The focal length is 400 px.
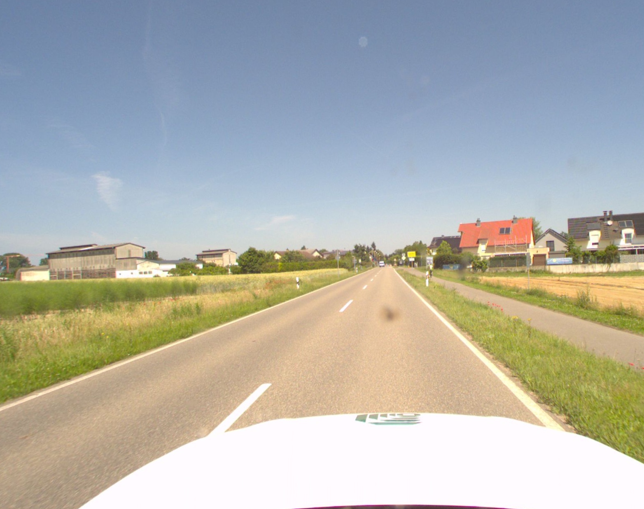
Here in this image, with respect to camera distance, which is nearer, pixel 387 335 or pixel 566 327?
pixel 387 335

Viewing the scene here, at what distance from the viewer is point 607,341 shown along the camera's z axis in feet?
27.4

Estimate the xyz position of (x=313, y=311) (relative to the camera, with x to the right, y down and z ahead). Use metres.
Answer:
(-0.18, 1.88, 13.65)

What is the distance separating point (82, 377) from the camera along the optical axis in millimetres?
6698

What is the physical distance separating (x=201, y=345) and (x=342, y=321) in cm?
372

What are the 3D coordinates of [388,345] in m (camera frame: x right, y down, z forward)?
(1.26, 1.64, 7.20)

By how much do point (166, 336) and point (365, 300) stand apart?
8.86m

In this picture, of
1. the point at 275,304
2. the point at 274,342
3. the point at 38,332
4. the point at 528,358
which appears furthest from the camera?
the point at 275,304

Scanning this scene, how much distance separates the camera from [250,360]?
6784 millimetres

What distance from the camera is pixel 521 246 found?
73.9 meters

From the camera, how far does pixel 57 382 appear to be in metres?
6.50

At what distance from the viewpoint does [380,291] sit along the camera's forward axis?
21133 mm

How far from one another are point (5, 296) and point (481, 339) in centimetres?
1904

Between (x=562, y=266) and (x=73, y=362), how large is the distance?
70419mm

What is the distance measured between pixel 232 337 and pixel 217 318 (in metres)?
3.47

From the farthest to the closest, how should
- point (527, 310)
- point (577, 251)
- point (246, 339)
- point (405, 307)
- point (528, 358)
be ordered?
point (577, 251) > point (527, 310) > point (405, 307) > point (246, 339) > point (528, 358)

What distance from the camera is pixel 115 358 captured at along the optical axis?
779 cm

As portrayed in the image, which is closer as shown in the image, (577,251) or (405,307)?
(405,307)

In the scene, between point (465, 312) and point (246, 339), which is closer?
point (246, 339)

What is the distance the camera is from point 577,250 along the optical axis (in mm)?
60632

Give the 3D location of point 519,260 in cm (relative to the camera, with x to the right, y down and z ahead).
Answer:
(3514, 96, 6612)

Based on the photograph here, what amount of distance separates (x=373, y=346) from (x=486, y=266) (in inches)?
2678

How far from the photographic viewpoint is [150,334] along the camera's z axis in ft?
33.0
